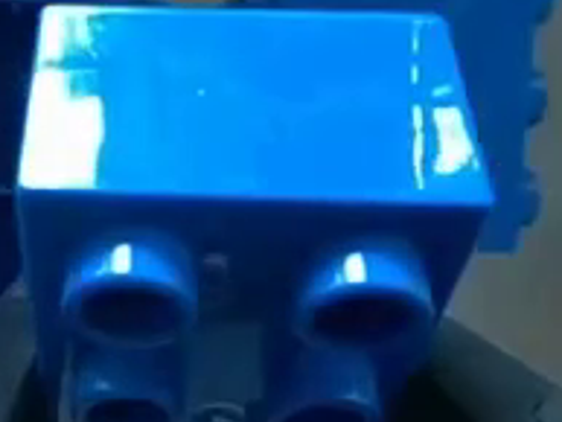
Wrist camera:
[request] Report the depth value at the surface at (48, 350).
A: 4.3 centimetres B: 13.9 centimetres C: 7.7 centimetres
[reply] C
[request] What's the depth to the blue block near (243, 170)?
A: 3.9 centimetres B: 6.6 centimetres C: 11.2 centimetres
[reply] B
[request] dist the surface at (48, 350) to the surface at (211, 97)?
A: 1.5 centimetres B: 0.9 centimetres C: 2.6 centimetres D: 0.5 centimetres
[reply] C
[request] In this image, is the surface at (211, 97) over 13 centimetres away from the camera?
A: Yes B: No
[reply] B
